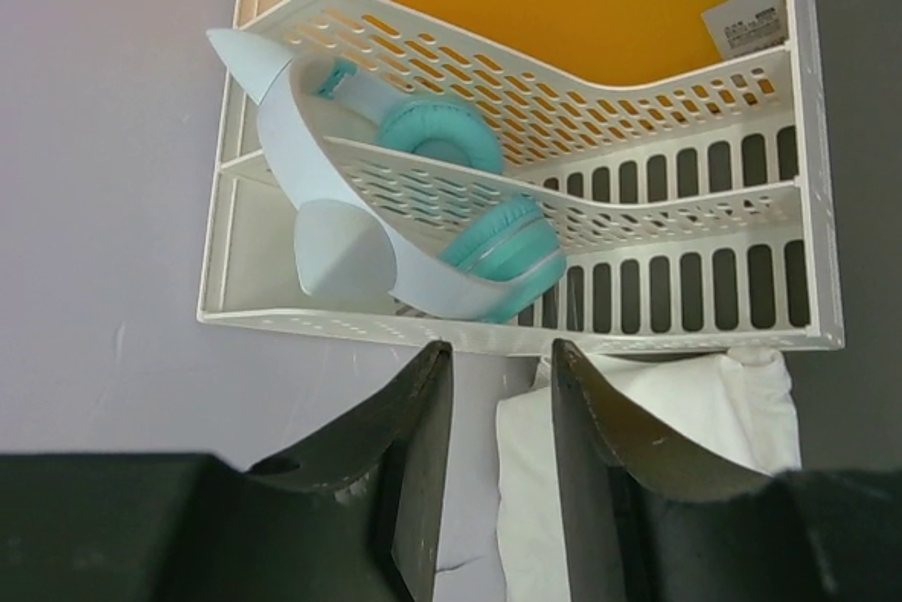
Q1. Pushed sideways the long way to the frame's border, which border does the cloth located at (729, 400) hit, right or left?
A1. left

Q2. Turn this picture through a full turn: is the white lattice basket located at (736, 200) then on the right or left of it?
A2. right

